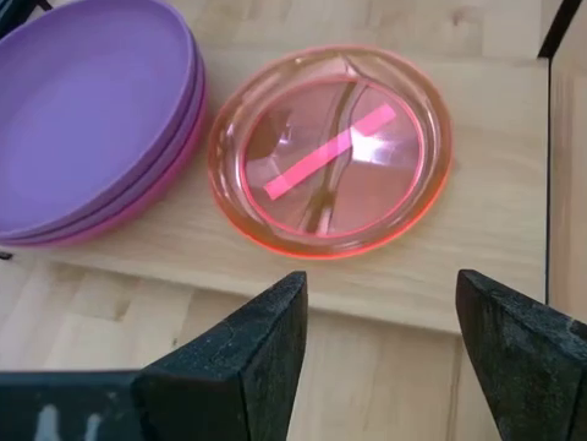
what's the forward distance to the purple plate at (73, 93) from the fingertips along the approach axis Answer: 22.2 cm
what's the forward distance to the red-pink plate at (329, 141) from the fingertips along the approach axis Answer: 17.3 cm
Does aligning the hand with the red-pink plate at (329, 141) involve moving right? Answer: no
